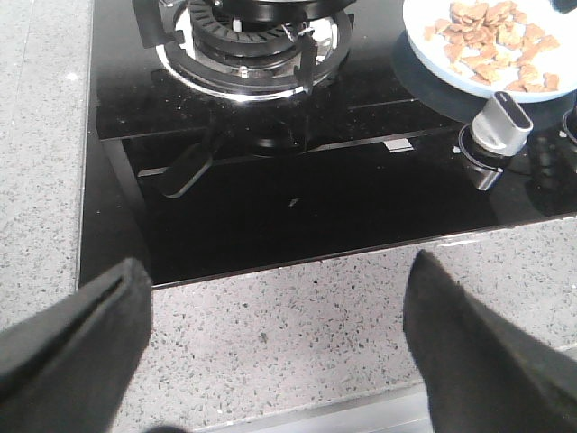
Query: Would point column 204, row 142 be farther from the viewpoint than point column 60, row 379?
1. Yes 2. No
Result: 1
Query: How far into the scene is point column 393, row 234, counting from the camera?
1. 6.8 inches 2. 12.1 inches
Result: 2
Query: What distance separates point column 155, row 314 from the camera?
1. 10.7 inches 2. 15.6 inches 3. 22.7 inches 4. 7.4 inches
Result: 1
Query: the camera and point column 323, row 72 less than 8 inches apart?
1. No 2. Yes
Result: 1
Query: How far away from the viewer does point column 9, row 213 sit?
1. 5.9 inches 2. 12.3 inches
Result: 2
Query: What's the z-distance of point column 41, row 387 from the camera?
1. 3.9 inches 2. 1.1 inches 3. 1.7 inches 4. 2.6 inches
Result: 4
